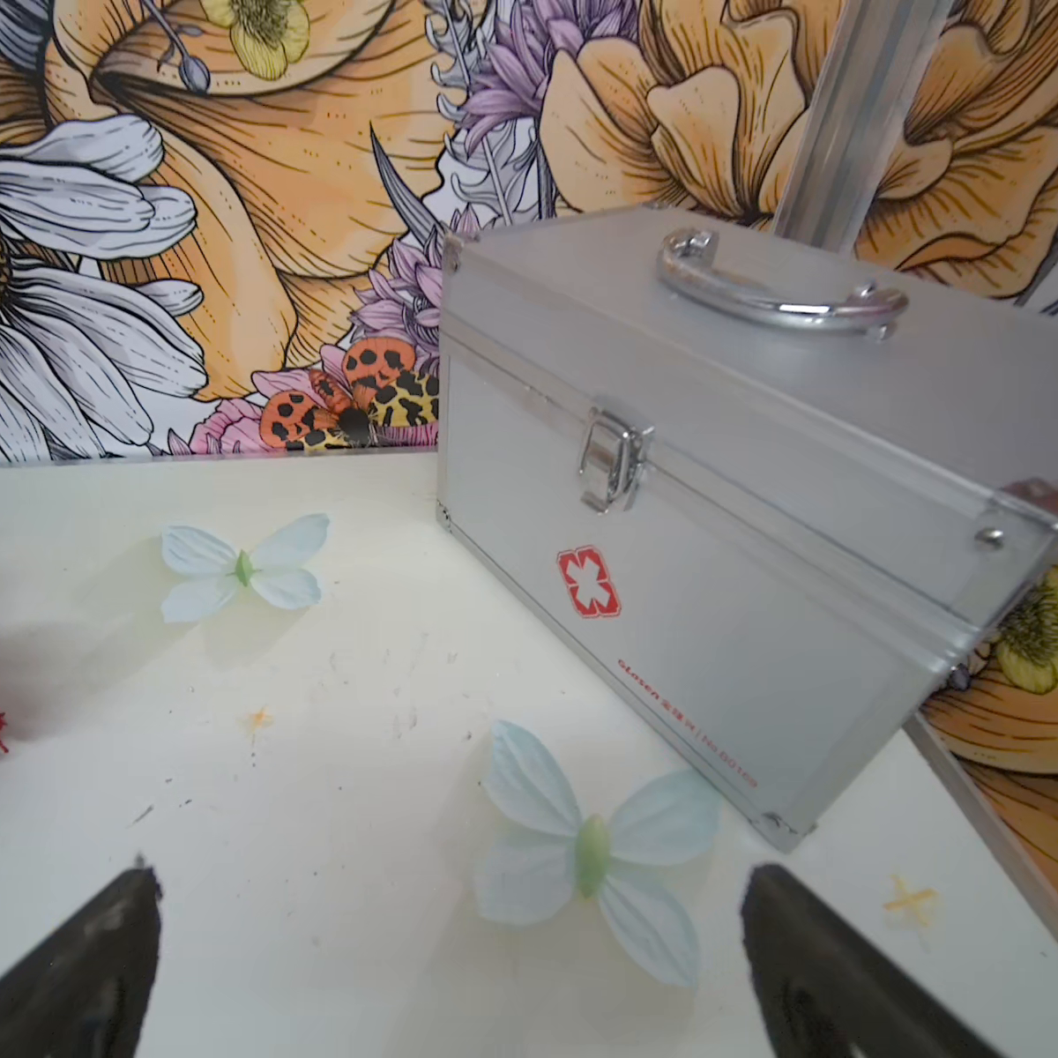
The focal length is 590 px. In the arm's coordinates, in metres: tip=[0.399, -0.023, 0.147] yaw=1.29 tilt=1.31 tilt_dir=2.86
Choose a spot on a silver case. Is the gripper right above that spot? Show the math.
Silver case: at (863, 482)
Where the gripper would land: below the image
Error right in the image ≈ 0.116 m
Error up in the image ≈ 0.101 m
Image right, in the arm's axes = (cos(yaw), sin(yaw)) = (cos(1.29), sin(1.29)) = (0.277, 0.961)
Image up, in the arm's axes = (-sin(yaw), cos(yaw)) = (-0.961, 0.277)
Move = error right × image right + error up × image up = 0.116 × (0.277, 0.961) + 0.101 × (-0.961, 0.277) = (-0.065, 0.139) m
Goal = tip + move = (0.399, -0.023) + (-0.065, 0.139) = (0.334, 0.116) m
Distance to move = √((-0.065)² + 0.139²) = 0.153 m
Lined up (within 0.02 m)? 0.153 ≥ 0.02, so no
